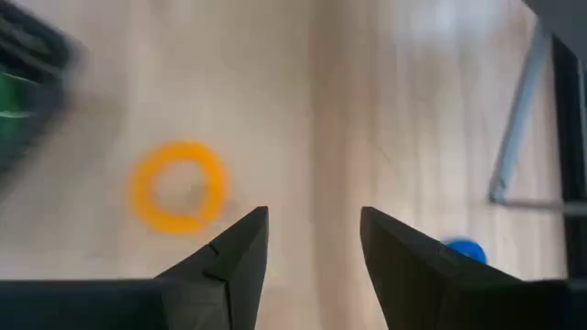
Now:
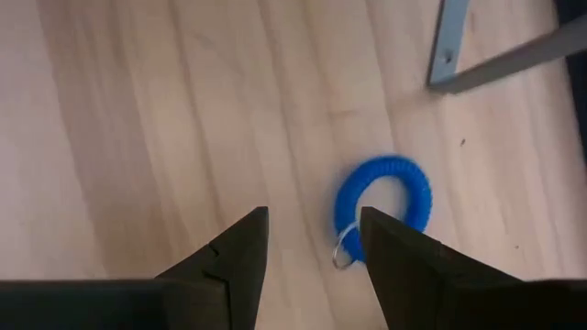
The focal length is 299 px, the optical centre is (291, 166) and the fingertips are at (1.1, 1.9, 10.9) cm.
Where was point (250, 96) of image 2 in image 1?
[401, 194]
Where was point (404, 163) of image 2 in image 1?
[472, 245]
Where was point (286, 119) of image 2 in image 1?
[416, 209]
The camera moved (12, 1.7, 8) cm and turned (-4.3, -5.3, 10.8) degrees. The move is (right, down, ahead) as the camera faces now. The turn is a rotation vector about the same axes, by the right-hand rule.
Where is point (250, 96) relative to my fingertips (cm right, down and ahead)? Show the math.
Same point in image 1: (401, 194)
Lens distortion: small
Without the rotation = (401, 194) rotated by (4.3, 5.3, -10.8) degrees = (435, 148)
Shift in x = 435 - 250 = 185 px
Pixels from centre = 435 - 291 = 144 px
Depth = (focal length · move right - pixels from centre · move ahead) / shift = (299 · 12 - 144 · 8) / 185 = (3588 - 1152) / 185 = 2436 / 185 = 13.2 cm
Right of the camera = (x - centre x) · depth / focal length = (250 - 291) · 13.2 / 299 = -1.8 cm
Down from the camera = (y - centre y) · depth / focal length = (96 - 166) · 13.2 / 299 = -3.1 cm
From the fingertips = (right, down, depth) - fingertips = (-1.8, -3.1, 13.2) - (1.1, 1.9, 10.9) = (-2.9, -5.0, 2.3) cm
Between the fingers? no
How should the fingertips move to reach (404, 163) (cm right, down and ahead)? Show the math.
Same point in image 1: (472, 245)
Lens distortion: small
Without the rotation = (472, 245) rotated by (4.3, 5.3, -10.8) degrees = (520, 186)
Shift in x = 520 - 404 = 116 px
Pixels from centre = 520 - 291 = 229 px
Depth = (focal length · move right - pixels from centre · move ahead) / shift = (299 · 12 - 229 · 8) / 116 = (3588 - 1832) / 116 = 1756 / 116 = 15.1 cm
Right of the camera = (x - centre x) · depth / focal length = (404 - 291) · 15.1 / 299 = 5.7 cm
Down from the camera = (y - centre y) · depth / focal length = (163 - 166) · 15.1 / 299 = -0.2 cm
From the fingertips = (right, down, depth) - fingertips = (5.7, -0.2, 15.1) - (1.1, 1.9, 10.9) = (4.6, -2.1, 4.2) cm
Between the fingers? no
